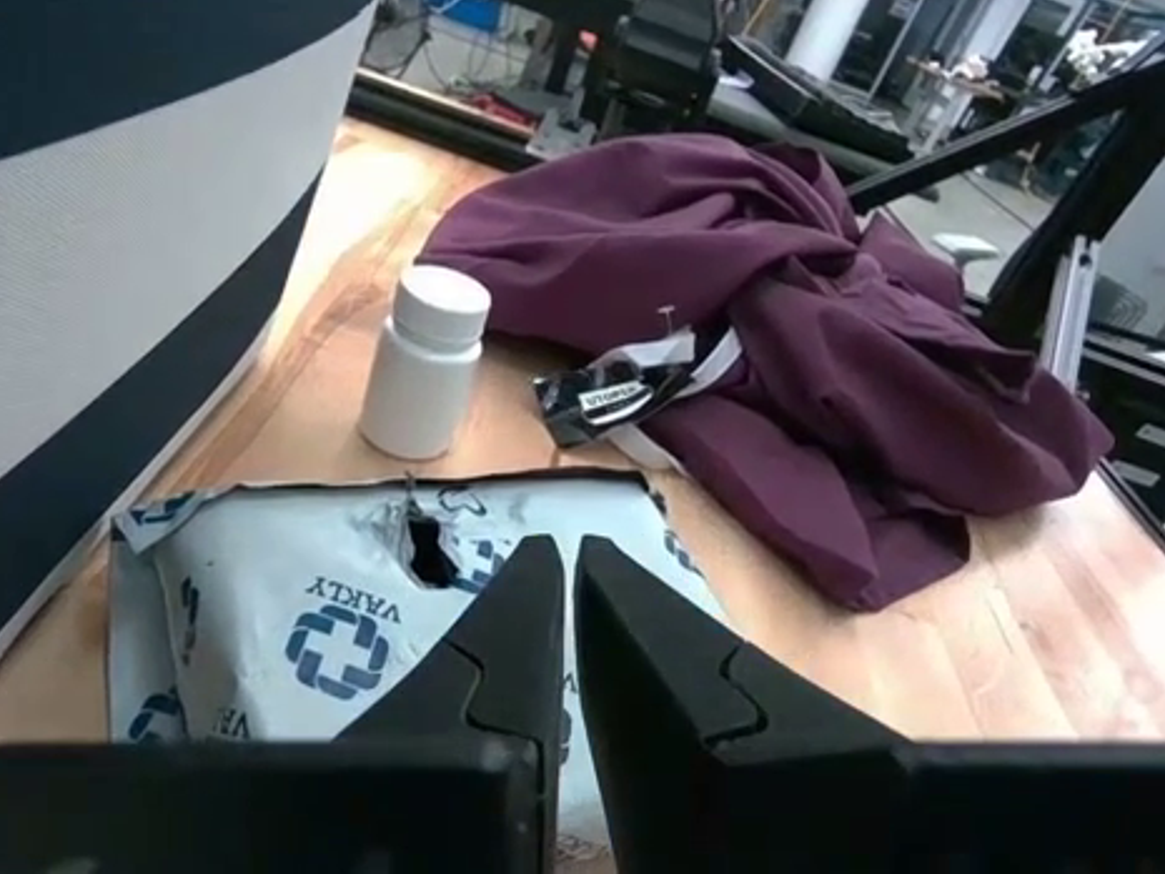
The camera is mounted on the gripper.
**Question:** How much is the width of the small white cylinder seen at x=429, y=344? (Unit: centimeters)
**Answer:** Around 3.9 cm, I'd say.

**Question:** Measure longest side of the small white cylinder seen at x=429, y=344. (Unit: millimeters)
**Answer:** Probably 80 mm.

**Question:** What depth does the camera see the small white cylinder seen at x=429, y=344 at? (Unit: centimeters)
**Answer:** Close to 30.4 cm.

